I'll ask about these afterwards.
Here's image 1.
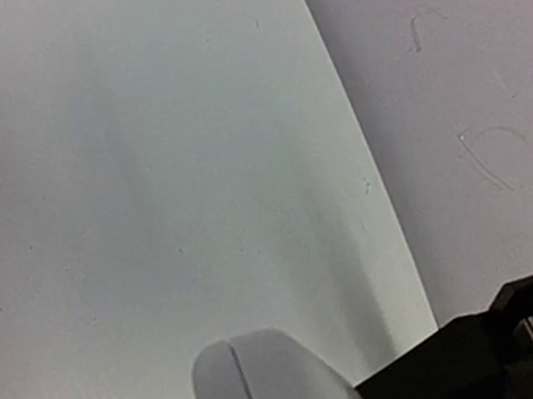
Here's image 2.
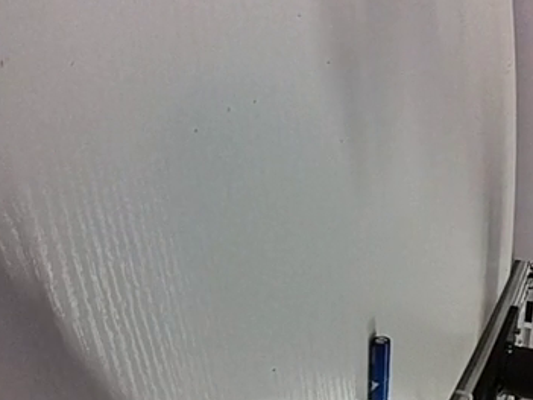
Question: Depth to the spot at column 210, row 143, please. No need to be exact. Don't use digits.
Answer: one hundred sixty-two millimetres

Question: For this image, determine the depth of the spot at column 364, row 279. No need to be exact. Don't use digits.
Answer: two hundred sixty-two millimetres

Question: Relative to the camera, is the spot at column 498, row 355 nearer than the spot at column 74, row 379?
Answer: no

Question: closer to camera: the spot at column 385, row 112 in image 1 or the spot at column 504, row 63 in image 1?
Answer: the spot at column 504, row 63 in image 1

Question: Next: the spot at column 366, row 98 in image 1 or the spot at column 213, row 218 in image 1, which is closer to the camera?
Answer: the spot at column 213, row 218 in image 1

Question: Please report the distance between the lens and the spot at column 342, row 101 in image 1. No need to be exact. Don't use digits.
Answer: six hundred seventy-five millimetres

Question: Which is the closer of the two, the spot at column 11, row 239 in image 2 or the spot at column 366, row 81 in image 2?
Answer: the spot at column 11, row 239 in image 2

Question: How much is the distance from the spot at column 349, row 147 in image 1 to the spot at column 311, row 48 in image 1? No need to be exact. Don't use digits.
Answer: one hundred thirty-five millimetres

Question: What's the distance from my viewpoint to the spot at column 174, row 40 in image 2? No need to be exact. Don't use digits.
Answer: one hundred forty-five millimetres

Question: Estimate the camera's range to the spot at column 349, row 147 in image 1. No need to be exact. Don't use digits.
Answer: six hundred fifty millimetres

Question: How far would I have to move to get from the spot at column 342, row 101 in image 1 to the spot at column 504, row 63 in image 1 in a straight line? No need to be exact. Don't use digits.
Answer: two hundred eleven millimetres

